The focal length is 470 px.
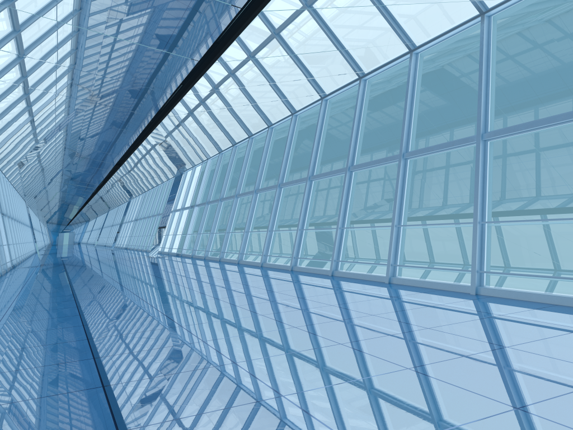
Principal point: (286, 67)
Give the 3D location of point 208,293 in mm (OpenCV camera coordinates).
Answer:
(-1374, 3971, 8337)

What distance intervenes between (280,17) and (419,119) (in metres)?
45.0

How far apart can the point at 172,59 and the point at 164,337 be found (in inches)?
154

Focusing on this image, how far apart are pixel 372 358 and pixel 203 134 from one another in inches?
463

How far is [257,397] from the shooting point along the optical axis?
10.1 ft

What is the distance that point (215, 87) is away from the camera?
9.15m

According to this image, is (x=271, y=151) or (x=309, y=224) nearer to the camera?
(x=309, y=224)

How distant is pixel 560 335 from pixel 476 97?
171 feet

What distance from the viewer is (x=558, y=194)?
51.3m

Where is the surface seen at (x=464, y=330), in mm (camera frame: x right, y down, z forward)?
(1714, 2526, 4556)

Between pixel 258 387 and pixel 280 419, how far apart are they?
2.03 ft

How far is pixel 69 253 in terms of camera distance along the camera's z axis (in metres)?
34.5

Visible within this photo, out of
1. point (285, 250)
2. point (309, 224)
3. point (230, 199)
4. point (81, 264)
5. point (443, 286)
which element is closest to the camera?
point (443, 286)

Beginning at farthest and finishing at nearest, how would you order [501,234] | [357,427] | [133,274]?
[501,234]
[133,274]
[357,427]

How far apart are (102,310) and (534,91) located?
5706 centimetres

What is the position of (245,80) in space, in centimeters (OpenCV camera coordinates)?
(-79, 27, 925)

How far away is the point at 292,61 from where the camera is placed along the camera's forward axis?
860cm

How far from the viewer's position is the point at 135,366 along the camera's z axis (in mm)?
3945

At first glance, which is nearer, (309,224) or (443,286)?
(443,286)

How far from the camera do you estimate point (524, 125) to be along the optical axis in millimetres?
6884

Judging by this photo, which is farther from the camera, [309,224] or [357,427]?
[309,224]

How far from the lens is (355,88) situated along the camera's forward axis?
46317mm

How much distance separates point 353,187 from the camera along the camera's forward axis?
39.7m
